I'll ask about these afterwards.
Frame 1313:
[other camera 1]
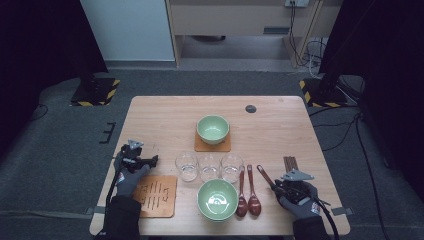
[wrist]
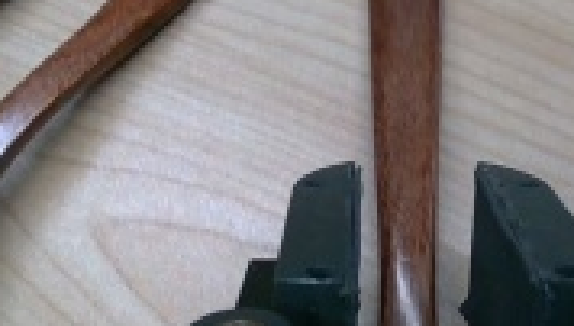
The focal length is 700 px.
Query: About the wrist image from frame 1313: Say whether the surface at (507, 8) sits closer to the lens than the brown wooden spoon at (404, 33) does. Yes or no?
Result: No.
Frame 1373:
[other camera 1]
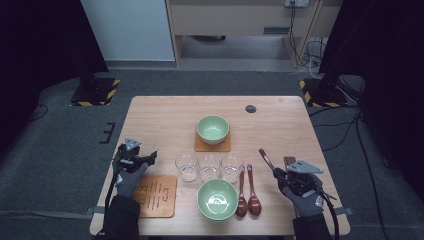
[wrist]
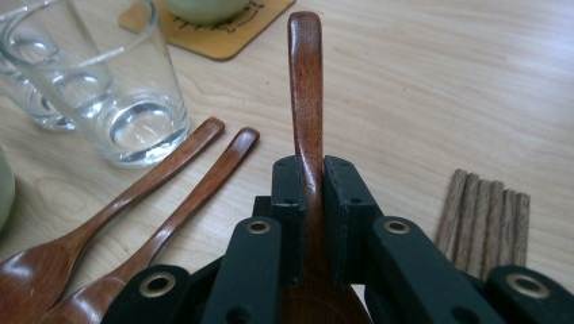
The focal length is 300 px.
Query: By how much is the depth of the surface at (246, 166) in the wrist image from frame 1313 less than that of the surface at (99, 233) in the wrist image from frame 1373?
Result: 1.5 inches.
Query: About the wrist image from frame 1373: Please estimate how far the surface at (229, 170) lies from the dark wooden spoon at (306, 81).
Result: 3.8 inches.
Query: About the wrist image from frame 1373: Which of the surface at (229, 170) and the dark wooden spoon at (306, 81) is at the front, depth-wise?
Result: The dark wooden spoon at (306, 81).
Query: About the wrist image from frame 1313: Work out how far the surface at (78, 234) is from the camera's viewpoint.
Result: 5.1 inches.
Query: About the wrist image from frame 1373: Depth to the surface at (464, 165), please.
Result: 7.7 inches.
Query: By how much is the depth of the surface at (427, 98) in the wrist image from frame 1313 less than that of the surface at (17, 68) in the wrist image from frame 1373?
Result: 0.9 inches.
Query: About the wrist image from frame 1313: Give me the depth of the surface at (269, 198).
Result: 5.0 inches.
